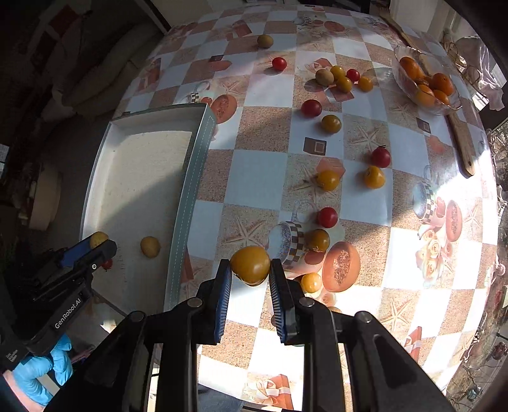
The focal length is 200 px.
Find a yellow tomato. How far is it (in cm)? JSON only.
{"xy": [250, 265], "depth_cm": 10.9}
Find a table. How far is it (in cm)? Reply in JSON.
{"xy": [260, 92], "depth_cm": 22.8}
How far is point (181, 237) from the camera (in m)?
0.209
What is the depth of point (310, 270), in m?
0.189
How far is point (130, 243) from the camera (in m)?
0.244
